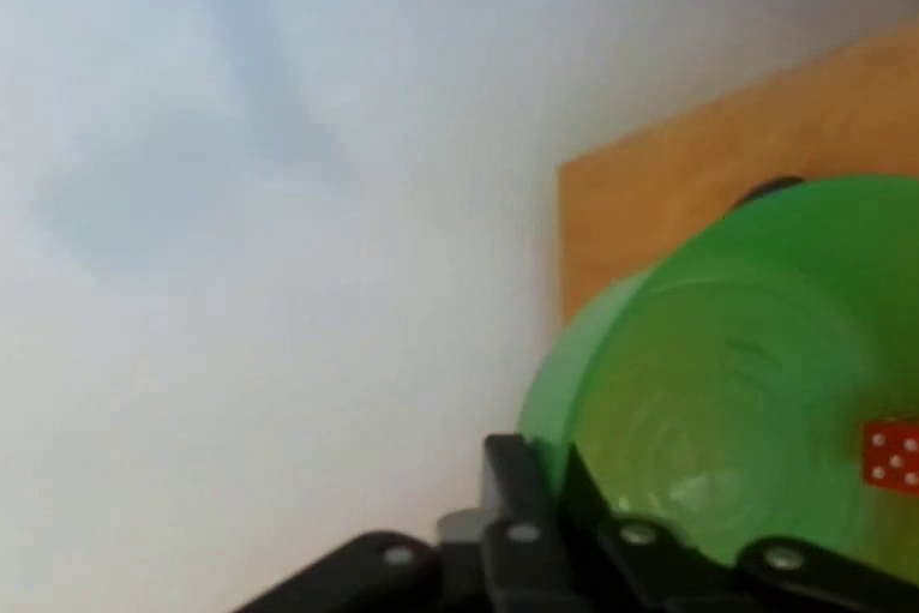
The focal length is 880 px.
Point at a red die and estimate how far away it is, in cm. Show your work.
Position in the image: (917, 451)
Endpoints: (917, 420), (917, 493)
Size in the image = 493 − 420 = 73 px
Actual size ≈ 1.6 cm
Depth = focal length × actual size / size in the image = 880 × 1.6 / 73 = 19.3 cm
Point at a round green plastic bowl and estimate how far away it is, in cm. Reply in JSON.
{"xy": [864, 304], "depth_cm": 19.6}
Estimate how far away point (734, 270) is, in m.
0.199
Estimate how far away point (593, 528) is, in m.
0.135
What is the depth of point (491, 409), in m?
0.662
